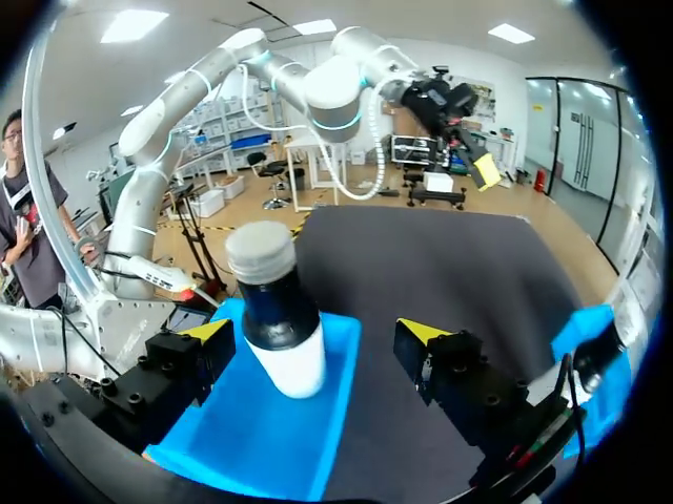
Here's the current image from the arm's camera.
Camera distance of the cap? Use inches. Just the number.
5
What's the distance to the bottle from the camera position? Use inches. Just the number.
5
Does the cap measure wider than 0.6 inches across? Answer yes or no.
Yes.
